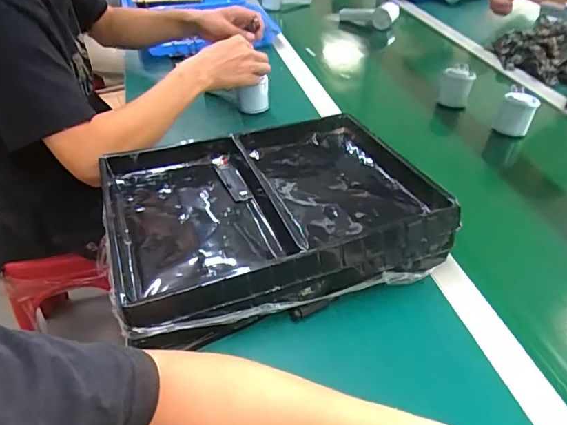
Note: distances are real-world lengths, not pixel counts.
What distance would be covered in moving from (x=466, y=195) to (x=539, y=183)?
22.3 cm

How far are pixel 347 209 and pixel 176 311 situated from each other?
0.787 ft

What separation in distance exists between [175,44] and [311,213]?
0.643 m

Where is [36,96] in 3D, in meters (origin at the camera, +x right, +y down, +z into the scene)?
(-0.346, -0.162, 0.639)

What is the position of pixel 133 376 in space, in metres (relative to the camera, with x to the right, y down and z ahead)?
(-0.103, 0.113, 0.309)

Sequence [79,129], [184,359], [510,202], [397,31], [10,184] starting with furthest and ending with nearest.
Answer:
[397,31] > [510,202] > [10,184] > [79,129] > [184,359]

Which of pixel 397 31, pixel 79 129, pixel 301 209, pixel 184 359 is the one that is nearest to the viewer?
pixel 184 359

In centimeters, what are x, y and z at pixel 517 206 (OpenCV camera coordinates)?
(72.2, -1.8, 144.3)

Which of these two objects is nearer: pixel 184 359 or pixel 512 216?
pixel 184 359

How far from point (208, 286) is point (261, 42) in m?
0.803

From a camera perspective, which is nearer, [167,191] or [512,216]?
[167,191]

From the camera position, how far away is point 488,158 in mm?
866

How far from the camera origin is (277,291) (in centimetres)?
46.1

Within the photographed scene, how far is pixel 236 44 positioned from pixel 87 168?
29.9cm

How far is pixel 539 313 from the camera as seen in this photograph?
4.760ft

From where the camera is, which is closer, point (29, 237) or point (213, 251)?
point (213, 251)

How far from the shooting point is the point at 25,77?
61.6cm

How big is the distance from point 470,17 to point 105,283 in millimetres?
1280

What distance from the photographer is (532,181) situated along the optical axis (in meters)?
1.417

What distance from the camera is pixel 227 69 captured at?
73.3 centimetres

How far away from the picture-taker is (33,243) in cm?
95.1

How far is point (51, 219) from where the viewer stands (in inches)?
35.40

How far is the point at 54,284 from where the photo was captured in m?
0.969
